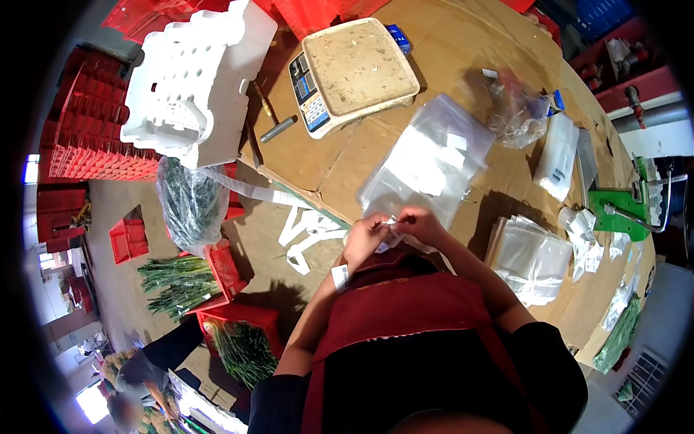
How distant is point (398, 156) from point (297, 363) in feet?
1.516

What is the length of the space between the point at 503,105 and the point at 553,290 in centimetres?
59.9

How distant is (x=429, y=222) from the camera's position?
417 mm

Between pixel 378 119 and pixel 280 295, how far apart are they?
1.400 metres

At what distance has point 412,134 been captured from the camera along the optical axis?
1.555 feet

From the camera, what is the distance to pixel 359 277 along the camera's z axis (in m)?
0.481

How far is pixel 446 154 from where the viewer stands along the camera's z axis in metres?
0.475

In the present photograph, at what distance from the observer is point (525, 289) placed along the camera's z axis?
48.5 centimetres

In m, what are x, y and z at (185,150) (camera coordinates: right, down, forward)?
(-0.462, -0.172, 0.415)

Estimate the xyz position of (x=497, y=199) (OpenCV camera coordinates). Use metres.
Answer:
(0.367, -0.048, 0.534)

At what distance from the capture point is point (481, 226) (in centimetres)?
53.7

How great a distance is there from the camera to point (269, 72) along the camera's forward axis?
522mm

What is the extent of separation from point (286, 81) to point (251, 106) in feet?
0.403

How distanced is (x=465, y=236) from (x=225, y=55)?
721 millimetres

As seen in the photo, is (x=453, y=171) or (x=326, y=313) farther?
(x=453, y=171)

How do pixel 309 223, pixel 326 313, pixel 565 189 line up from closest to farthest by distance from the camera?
pixel 326 313 → pixel 565 189 → pixel 309 223

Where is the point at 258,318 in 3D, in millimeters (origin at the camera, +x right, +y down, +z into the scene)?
(-739, 703, 1307)

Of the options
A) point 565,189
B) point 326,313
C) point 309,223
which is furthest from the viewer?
point 309,223

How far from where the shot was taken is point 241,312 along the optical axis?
1.330 m

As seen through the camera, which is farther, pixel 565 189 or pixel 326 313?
pixel 565 189

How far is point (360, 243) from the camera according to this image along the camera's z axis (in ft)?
1.342

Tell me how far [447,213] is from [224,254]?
146.7cm

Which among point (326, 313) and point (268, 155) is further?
point (268, 155)
